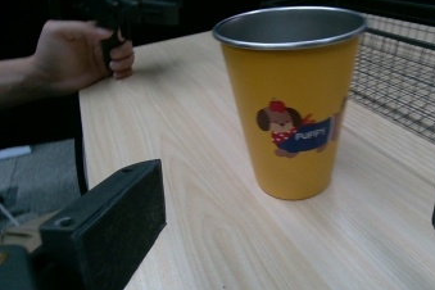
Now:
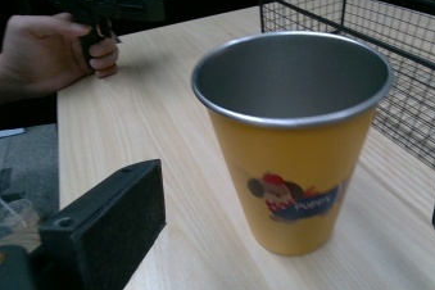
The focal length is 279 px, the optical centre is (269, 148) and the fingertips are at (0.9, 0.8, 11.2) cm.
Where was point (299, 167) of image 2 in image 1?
[298, 92]
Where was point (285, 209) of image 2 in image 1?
[288, 140]
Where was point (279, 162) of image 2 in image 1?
[282, 88]
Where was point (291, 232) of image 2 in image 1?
[294, 169]
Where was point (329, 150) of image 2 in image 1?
[320, 75]
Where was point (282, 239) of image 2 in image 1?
[286, 179]
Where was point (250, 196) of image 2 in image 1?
[258, 132]
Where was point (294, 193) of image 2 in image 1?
[295, 120]
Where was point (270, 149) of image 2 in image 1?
[274, 76]
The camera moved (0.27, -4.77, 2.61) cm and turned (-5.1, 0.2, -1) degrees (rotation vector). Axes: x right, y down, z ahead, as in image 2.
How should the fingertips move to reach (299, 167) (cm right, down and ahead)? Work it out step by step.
Match in image 1: (298, 92)
Lens distortion: small
With the camera's turn undone = (298, 92) rotated by (5.1, -0.2, 1) degrees = (299, 66)
Shift in y = 66 - 167 = -101 px
Pixels from centre = 66 - 148 = -82 px
Depth = (focal length · move down - pixels from centre · move ahead) / shift = (279 · (-4.77) - (-82) · 2.61) / (-101) = (-1330.83 - (-214.02)) / (-101) = -1116.81 / (-101) = 11.1 cm
Right of the camera = (x - centre x) · depth / focal length = (299 - 269) · 11.1 / 279 = 1.2 cm
Down from the camera = (y - centre y) · depth / focal length = (167 - 148) · 11.1 / 279 = 0.8 cm
Offset = (right, down, depth) - fingertips = (1.2, 0.8, 11.1) - (0.9, 0.8, 11.2) = (0.3, 0.0, -0.1) cm
Is that point where the fingertips would close? yes
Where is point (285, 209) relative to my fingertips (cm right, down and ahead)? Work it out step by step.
Match in image 1: (288, 140)
Lens distortion: small
With the camera's turn undone = (288, 140) rotated by (5.1, -0.2, 1) degrees = (287, 115)
Shift in y = 115 - 209 = -94 px
Pixels from centre = 115 - 148 = -33 px
Depth = (focal length · move down - pixels from centre · move ahead) / shift = (279 · (-4.77) - (-33) · 2.61) / (-94) = (-1330.83 - (-86.13)) / (-94) = -1244.7 / (-94) = 13.2 cm
Right of the camera = (x - centre x) · depth / focal length = (285 - 269) · 13.2 / 279 = 0.8 cm
Down from the camera = (y - centre y) · depth / focal length = (209 - 148) · 13.2 / 279 = 2.9 cm
Offset = (right, down, depth) - fingertips = (0.8, 2.9, 13.2) - (0.9, 0.8, 11.2) = (-0.1, 2.1, 2.0) cm
Is that point where the fingertips would close? no
